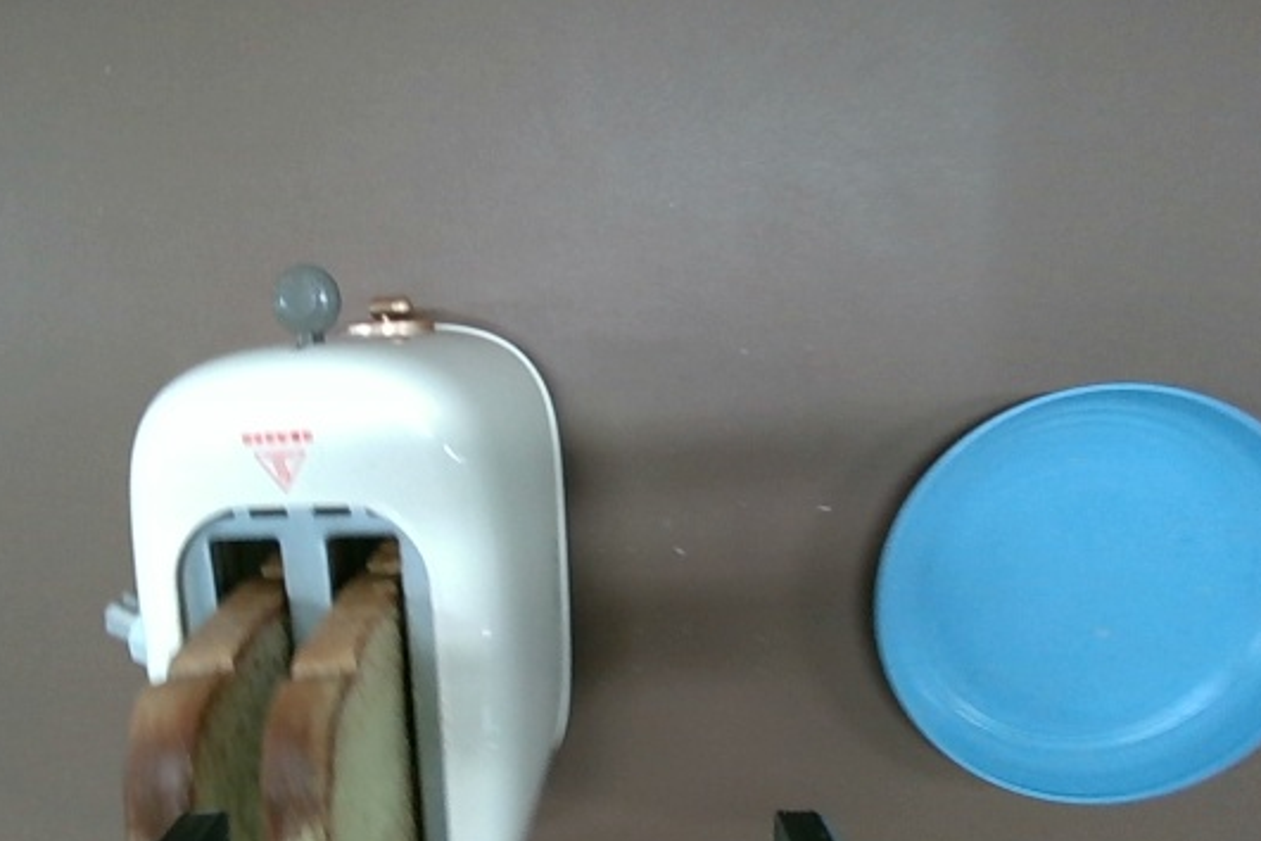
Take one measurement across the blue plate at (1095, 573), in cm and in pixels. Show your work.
Physical size ≈ 19.8 cm
Edge pixels: (1094, 388), (1094, 801)
Size in pixels = 801 − 388 = 413 px
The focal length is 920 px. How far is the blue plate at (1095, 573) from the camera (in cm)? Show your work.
Depth = focal length × physical size / size in pixels = 920 × 19.8 / 413 = 44.1 cm
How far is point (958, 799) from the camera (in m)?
0.464
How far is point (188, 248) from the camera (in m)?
0.456
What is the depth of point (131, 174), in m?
0.452
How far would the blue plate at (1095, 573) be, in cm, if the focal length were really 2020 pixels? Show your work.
Depth = focal length × physical size / size in pixels = 2020 × 19.8 / 413 = 96.8 cm
